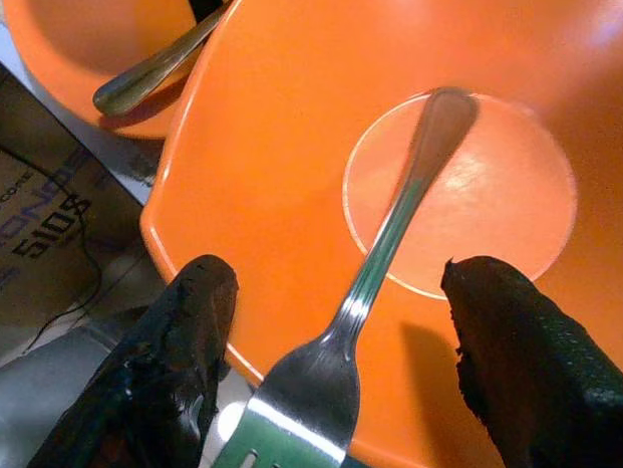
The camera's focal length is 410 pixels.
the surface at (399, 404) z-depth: 0.111 metres
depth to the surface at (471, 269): 0.093 metres
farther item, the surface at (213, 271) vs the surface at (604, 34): the surface at (604, 34)
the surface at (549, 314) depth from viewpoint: 0.071 metres
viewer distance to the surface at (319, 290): 0.134 metres
